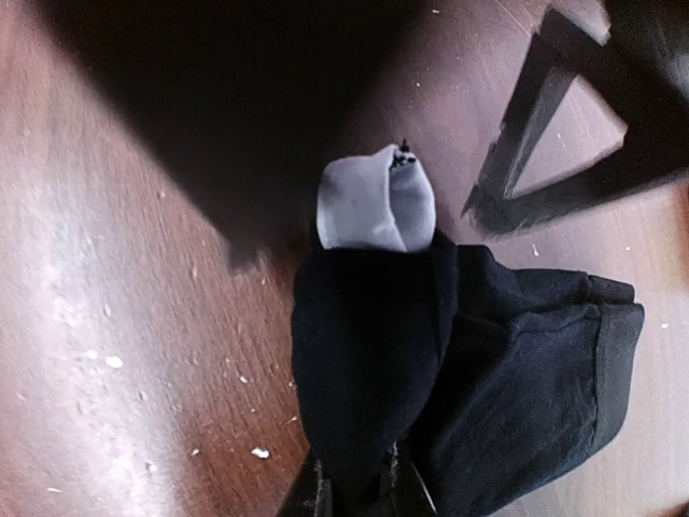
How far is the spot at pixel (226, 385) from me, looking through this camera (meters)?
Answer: 0.096
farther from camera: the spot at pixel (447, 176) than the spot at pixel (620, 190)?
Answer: Yes.
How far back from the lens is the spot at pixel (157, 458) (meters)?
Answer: 0.086
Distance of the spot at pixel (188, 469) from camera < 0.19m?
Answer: Yes.
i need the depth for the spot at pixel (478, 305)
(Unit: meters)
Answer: 0.120
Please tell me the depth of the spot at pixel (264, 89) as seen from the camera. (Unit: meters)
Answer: 0.111
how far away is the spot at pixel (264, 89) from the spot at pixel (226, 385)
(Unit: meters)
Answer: 0.094
